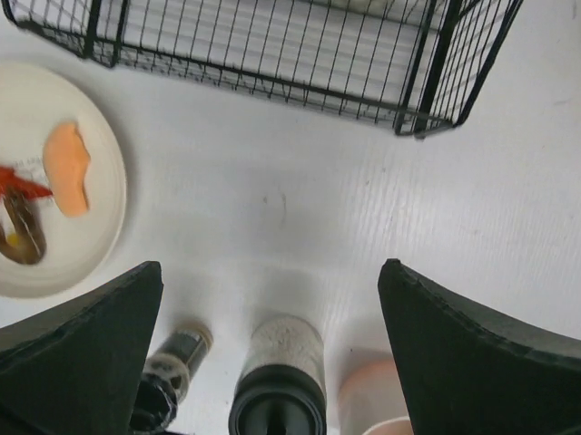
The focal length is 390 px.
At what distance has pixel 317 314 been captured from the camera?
0.34 metres

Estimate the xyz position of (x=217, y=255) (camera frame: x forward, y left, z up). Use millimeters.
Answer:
(341, 64, -33)

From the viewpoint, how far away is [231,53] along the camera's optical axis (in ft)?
1.05

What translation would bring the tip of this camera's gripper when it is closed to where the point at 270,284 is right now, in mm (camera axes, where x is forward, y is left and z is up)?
(193, 10, -39)

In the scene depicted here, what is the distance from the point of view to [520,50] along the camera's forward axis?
0.31 m

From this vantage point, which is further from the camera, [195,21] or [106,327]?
[195,21]

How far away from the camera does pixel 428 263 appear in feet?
1.10

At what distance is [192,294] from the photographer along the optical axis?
13.63 inches

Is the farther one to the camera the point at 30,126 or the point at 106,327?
the point at 30,126

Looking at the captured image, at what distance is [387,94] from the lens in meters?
0.32

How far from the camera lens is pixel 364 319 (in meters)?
0.34

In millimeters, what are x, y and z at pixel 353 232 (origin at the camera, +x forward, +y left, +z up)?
(334, -53, -13)

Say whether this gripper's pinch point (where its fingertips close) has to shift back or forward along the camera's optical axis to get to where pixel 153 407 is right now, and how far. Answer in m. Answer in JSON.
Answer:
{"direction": "forward", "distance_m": 0.095}

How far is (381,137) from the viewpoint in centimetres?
32.3

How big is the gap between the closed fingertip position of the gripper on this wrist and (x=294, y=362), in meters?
0.14

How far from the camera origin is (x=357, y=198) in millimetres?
330

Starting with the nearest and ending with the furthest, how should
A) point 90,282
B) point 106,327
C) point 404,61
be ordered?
1. point 106,327
2. point 404,61
3. point 90,282

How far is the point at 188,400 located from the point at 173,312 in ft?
0.28

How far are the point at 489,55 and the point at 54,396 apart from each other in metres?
0.21

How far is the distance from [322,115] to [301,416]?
0.22 metres

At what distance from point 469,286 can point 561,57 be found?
19.3cm

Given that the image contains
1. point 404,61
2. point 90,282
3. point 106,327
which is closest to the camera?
point 106,327

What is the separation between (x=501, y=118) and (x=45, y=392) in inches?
13.59

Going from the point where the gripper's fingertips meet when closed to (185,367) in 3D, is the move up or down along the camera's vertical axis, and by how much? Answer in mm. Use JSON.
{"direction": "down", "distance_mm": 90}

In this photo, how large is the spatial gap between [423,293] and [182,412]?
1.085ft

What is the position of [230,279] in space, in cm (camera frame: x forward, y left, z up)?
(34.3, 5.4, -5.5)
